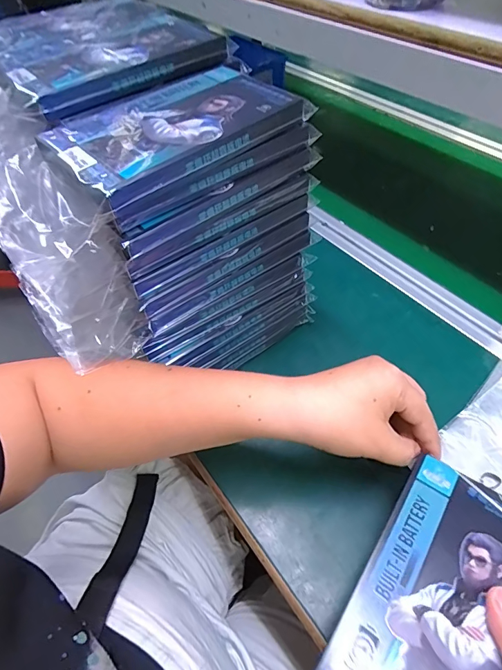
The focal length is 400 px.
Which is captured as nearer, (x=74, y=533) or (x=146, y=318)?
(x=146, y=318)

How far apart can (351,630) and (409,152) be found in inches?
24.26

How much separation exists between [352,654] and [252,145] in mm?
321

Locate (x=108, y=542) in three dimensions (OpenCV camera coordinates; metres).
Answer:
(-0.145, 0.212, 0.406)

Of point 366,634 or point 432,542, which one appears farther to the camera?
point 432,542

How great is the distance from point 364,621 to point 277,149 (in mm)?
314

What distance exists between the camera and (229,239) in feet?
1.014

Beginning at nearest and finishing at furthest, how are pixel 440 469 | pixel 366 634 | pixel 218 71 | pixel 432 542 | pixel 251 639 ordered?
pixel 366 634
pixel 432 542
pixel 440 469
pixel 218 71
pixel 251 639

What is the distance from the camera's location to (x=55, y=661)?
0.176 meters

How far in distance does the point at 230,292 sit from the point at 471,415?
24.1 cm

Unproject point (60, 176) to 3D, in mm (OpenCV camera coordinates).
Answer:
(-132, -110, 275)

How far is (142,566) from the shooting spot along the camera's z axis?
0.378 metres

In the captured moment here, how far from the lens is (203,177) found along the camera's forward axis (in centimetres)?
26.5

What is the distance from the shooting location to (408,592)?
0.795 ft

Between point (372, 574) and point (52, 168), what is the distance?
0.343m

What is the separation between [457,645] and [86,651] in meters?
0.199

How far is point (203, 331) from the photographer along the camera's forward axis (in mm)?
344

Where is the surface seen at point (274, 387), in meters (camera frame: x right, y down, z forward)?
(0.016, 0.036, 0.273)

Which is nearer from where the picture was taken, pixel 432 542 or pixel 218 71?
pixel 432 542

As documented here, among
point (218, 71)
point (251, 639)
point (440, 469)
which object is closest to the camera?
point (440, 469)

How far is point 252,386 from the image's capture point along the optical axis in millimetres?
272

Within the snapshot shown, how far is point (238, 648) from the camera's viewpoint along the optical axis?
37.1 centimetres

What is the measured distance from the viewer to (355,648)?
0.742ft
